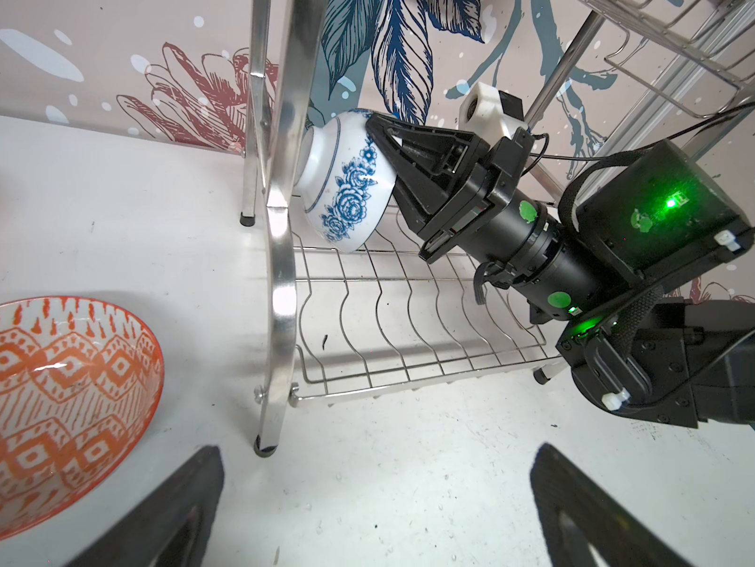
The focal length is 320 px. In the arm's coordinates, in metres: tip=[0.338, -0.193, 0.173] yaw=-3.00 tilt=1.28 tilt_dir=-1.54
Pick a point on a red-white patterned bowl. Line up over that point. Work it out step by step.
Red-white patterned bowl: pixel (44, 371)
Going straight down, the gripper lands at: (282, 548)
Error right in the picture: about -0.166 m
Error up in the picture: about 0.074 m
Picture right, in the arm's axes = (cos(yaw), sin(yaw)) = (cos(-3.00), sin(-3.00)) = (-0.990, -0.141)
Picture up, in the arm's axes = (-sin(yaw), cos(yaw)) = (0.141, -0.990)
Move = error right * picture right + error up * picture up = -0.166 * (-0.990, -0.141) + 0.074 * (0.141, -0.990) = (0.175, -0.050) m
Target = tip + move = (0.338, -0.193) + (0.175, -0.050) = (0.513, -0.243) m
Distance to move = sqrt(0.175^2 + (-0.050)^2) = 0.182 m
Lined up before moving (within 0.02 m)? 0.182 >= 0.02, so no
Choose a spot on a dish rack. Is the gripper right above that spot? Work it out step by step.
Dish rack: pixel (381, 325)
Going straight down, the gripper lands at: (282, 548)
Error right in the picture: about 0.070 m
Error up in the picture: about 0.178 m
Picture right, in the arm's axes = (cos(yaw), sin(yaw)) = (cos(-3.00), sin(-3.00)) = (-0.990, -0.141)
Picture up, in the arm's axes = (-sin(yaw), cos(yaw)) = (0.141, -0.990)
Move = error right * picture right + error up * picture up = 0.070 * (-0.990, -0.141) + 0.178 * (0.141, -0.990) = (-0.044, -0.186) m
Target = tip + move = (0.338, -0.193) + (-0.044, -0.186) = (0.294, -0.379) m
Distance to move = sqrt((-0.044)^2 + (-0.186)^2) = 0.191 m
Lined up (within 0.02 m)? 0.191 >= 0.02, so no
